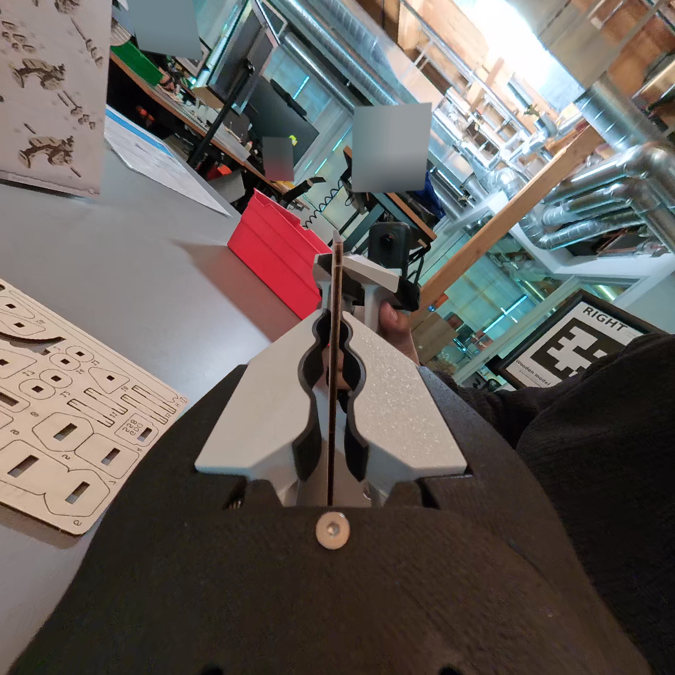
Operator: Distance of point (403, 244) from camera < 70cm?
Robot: Yes.
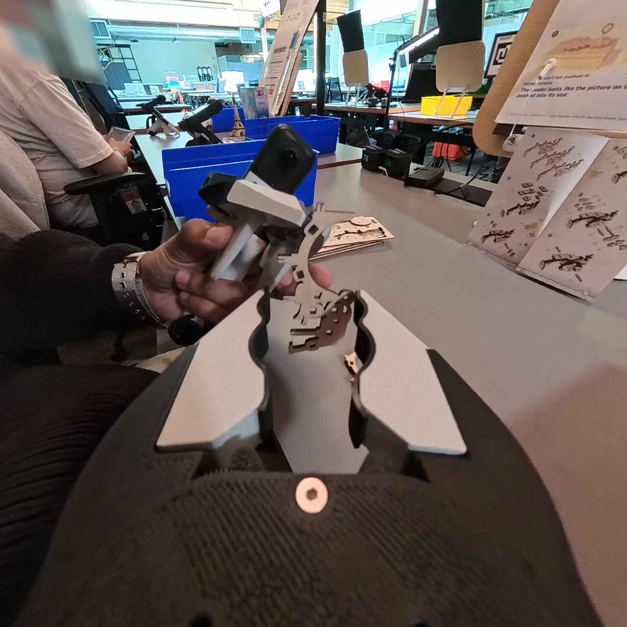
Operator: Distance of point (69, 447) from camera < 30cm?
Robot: Yes.
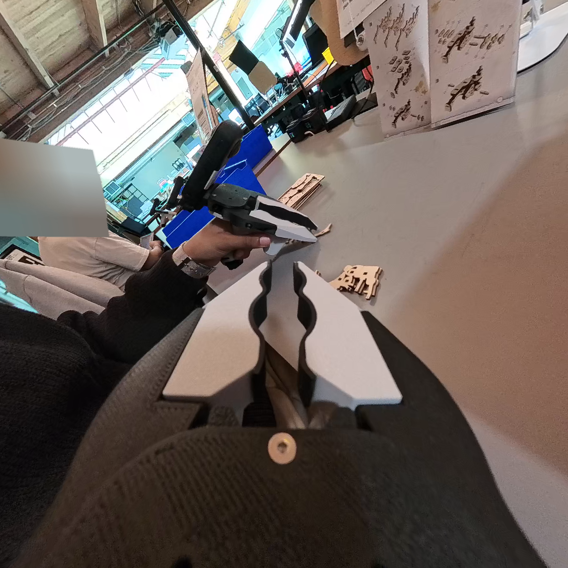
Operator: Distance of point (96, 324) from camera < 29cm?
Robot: No.
